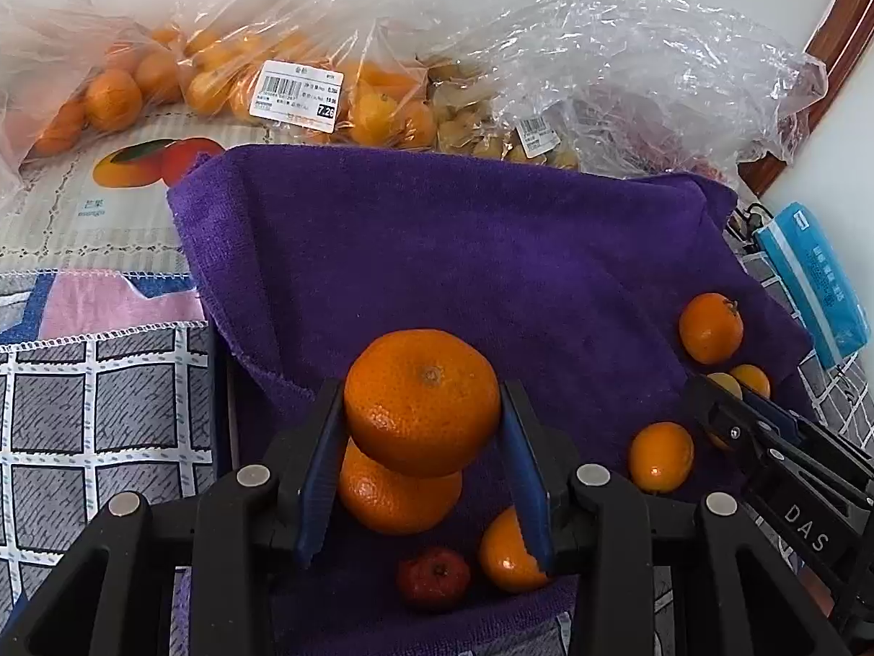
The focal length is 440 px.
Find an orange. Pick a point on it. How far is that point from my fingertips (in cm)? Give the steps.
Where the fingertips would meet: at (420, 394), depth: about 13.1 cm
Orange: at (422, 400), depth: about 9.9 cm
Forward = object depth - fingertip depth = 9.9 - 13.1 = -3.2 cm
Right of the fingertips: about 0.1 cm
Down from the fingertips: about -0.7 cm
Distance = sqrt(forward^2 + right^2 + down^2) = sqrt((-3.2)^2 + 0.1^2 + (-0.7)^2) = 3.3 cm
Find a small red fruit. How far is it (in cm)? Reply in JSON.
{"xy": [435, 579], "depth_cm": 11.4}
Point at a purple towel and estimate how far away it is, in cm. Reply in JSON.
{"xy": [567, 276], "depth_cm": 23.9}
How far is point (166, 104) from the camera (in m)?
0.246
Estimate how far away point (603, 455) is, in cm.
17.9
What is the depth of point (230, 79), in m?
0.234
